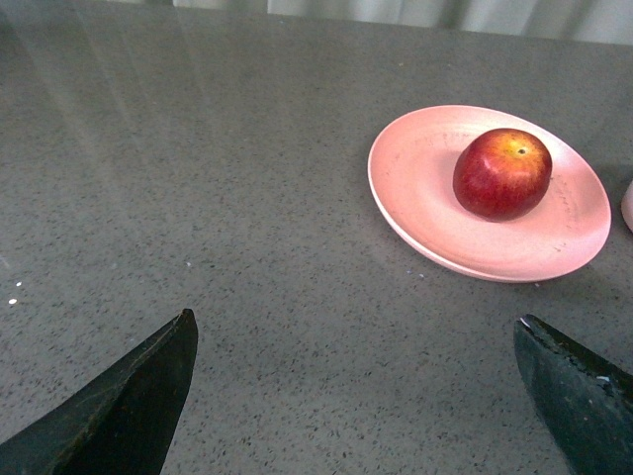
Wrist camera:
Q: What is the fingertip distance to the plate near (x=425, y=189)? Use a full sentence.
A: From the end effector fingertips to the plate near (x=425, y=189) it is 12.2 in.
Q: What is the fingertip distance to the apple near (x=501, y=173)? Use a full sentence.
A: From the end effector fingertips to the apple near (x=501, y=173) it is 10.8 in.
